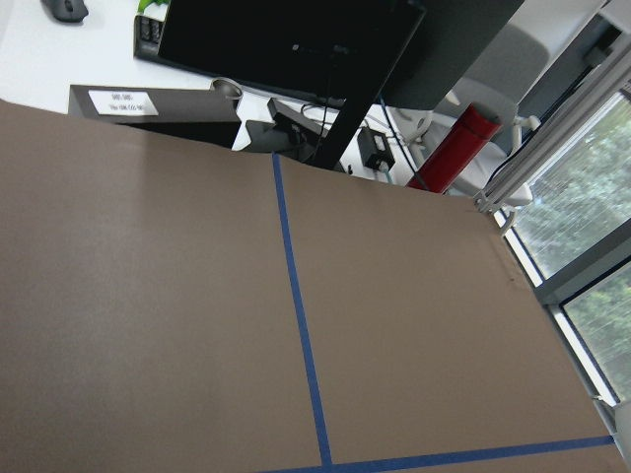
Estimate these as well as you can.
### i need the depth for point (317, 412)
around 41.6 centimetres

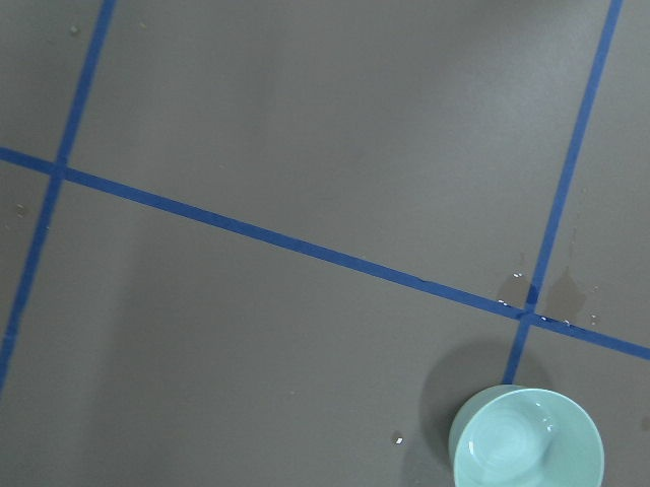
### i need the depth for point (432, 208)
around 39.7 centimetres

